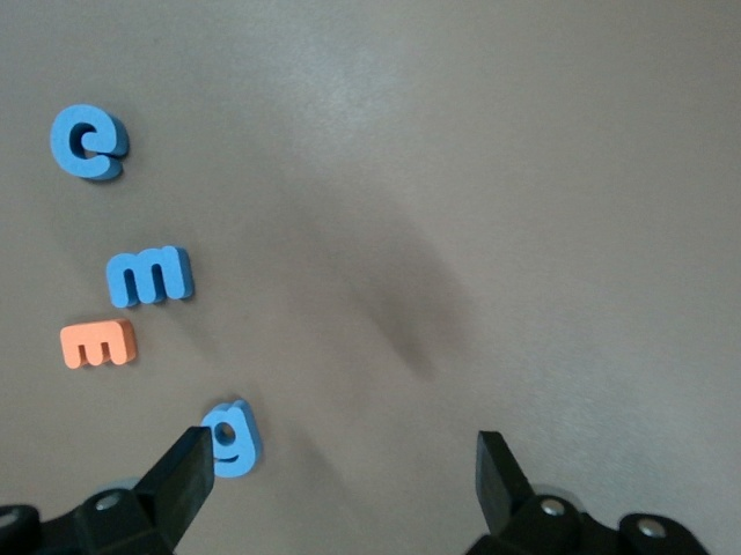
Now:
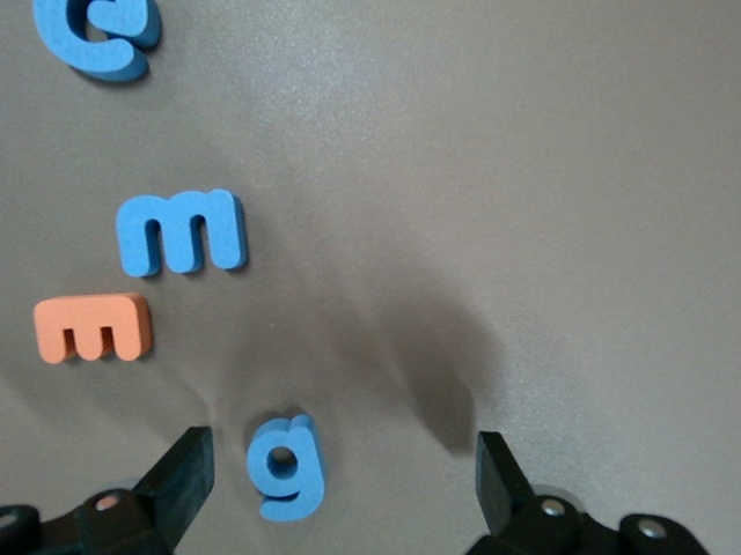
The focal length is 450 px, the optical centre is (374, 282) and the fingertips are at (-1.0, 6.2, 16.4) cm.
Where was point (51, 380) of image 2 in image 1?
[73, 380]
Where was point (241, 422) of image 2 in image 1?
[199, 406]
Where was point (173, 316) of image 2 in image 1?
[148, 333]
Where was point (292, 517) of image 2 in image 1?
[234, 474]
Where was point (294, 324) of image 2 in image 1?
[229, 334]
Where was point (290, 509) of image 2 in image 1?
[232, 468]
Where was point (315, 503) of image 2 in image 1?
[250, 463]
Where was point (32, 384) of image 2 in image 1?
[62, 383]
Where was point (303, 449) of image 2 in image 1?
[238, 423]
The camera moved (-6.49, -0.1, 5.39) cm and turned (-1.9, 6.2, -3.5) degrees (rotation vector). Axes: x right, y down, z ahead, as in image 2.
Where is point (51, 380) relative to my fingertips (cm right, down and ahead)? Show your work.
Match in image 1: (73, 380)
Lens distortion: small
Corrected for the turn = (73, 380) rotated by (1.9, -6.2, 3.5) degrees = (-7, 351)
Parallax in x = -7 - 51 = -58 px
Pixels from centre = -7 - 374 = -381 px
Depth = (focal length * move right - pixels from centre * move ahead) / parallax = (450 * (-6.49) - (-381) * 5.39) / (-58) = (-2920.5 - (-2053.59)) / (-58) = -866.91 / (-58) = 14.9 cm
Right of the camera = (x - centre x) * depth / focal length = (51 - 374) * 14.9 / 450 = -10.7 cm
Down from the camera = (y - centre y) * depth / focal length = (380 - 282) * 14.9 / 450 = 3.2 cm
Offset = (right, down, depth) - fingertips = (-10.7, 3.2, 14.9) - (-1.0, 6.2, 16.4) = (-9.7, -3.0, -1.5) cm
Would the fingertips close on that exact spot? no
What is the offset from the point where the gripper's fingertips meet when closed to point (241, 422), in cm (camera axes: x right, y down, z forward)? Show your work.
Match in image 1: (199, 406)
Lens distortion: small
Corrected for the turn = (199, 406) rotated by (1.9, -6.2, 3.5) degrees = (135, 383)
Parallax in x = 135 - 241 = -106 px
Pixels from centre = 135 - 374 = -239 px
Depth = (focal length * move right - pixels from centre * move ahead) / parallax = (450 * (-6.49) - (-239) * 5.39) / (-106) = (-2920.5 - (-1288.21)) / (-106) = -1632.29 / (-106) = 15.4 cm
Right of the camera = (x - centre x) * depth / focal length = (241 - 374) * 15.4 / 450 = -4.6 cm
Down from the camera = (y - centre y) * depth / focal length = (422 - 282) * 15.4 / 450 = 4.8 cm
Offset = (right, down, depth) - fingertips = (-4.6, 4.8, 15.4) - (-1.0, 6.2, 16.4) = (-3.6, -1.4, -1.0) cm
Would the fingertips close on that exact spot? maybe
